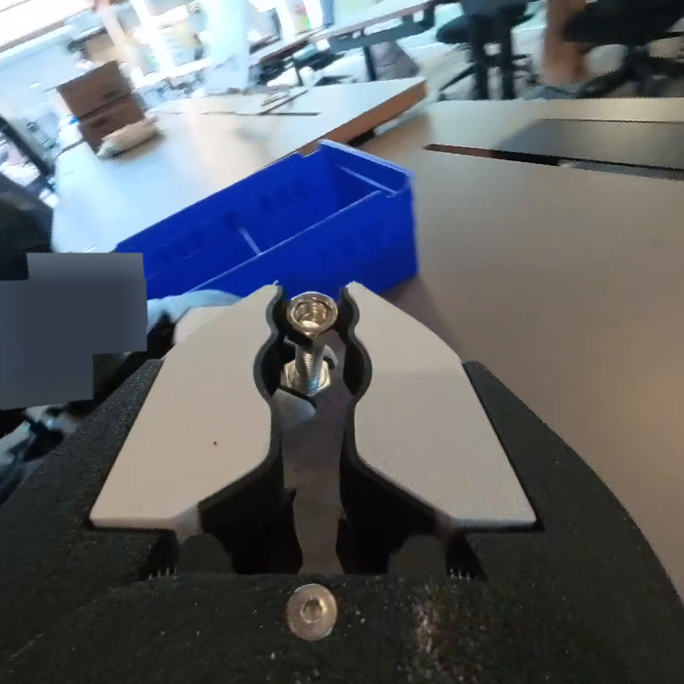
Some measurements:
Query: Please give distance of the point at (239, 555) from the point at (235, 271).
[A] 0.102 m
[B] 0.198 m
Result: [B]
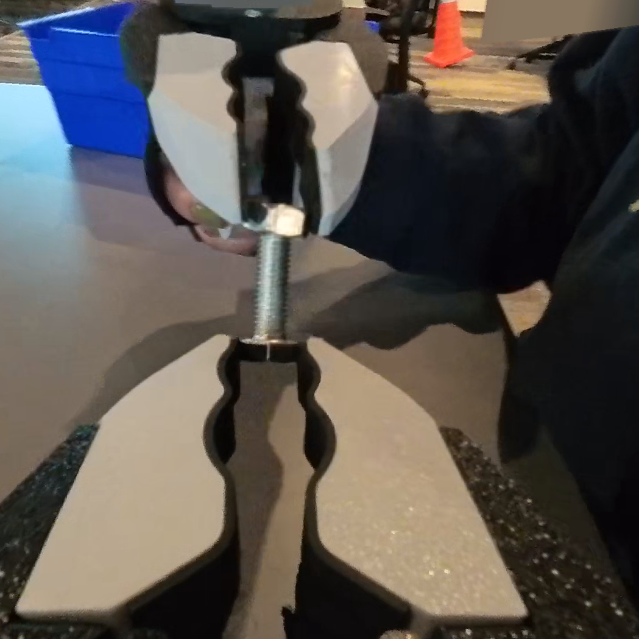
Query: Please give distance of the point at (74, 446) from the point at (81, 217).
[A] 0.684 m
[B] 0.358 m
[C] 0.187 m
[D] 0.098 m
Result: [B]
